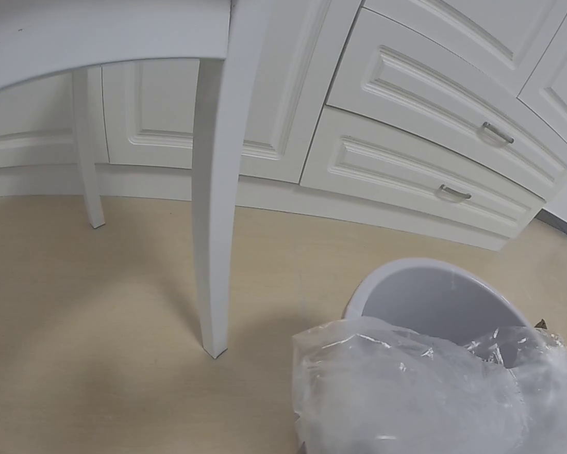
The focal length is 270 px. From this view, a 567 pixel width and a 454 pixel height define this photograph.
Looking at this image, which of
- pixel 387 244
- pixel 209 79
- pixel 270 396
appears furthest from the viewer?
pixel 387 244

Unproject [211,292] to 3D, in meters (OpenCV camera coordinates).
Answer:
(-0.072, 0.062, 0.257)

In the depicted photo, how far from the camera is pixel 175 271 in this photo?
0.460m

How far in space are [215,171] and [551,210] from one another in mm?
2240

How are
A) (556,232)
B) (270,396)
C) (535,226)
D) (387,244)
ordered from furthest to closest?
(556,232)
(535,226)
(387,244)
(270,396)

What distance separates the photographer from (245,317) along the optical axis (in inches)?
16.23

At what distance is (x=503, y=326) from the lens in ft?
0.641

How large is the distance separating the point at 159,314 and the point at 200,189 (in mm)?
279

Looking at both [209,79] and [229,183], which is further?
[229,183]

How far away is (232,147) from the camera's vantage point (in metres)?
0.182

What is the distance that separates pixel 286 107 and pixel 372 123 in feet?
0.556

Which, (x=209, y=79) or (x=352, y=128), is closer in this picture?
(x=209, y=79)

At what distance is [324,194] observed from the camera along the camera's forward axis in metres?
0.633

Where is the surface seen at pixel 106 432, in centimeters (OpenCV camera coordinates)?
(-23.4, 22.9, 24.1)

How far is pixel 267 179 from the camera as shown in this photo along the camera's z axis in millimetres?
595

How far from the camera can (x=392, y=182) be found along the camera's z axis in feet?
1.996

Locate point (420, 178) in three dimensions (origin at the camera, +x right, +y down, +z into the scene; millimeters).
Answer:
(322, -129, 599)

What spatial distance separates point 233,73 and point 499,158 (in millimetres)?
687

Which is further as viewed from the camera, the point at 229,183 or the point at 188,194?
the point at 188,194

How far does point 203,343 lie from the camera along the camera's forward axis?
34.1cm

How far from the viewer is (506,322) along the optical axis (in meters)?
0.194

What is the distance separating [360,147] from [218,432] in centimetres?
55.9

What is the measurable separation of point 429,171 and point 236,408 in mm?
624
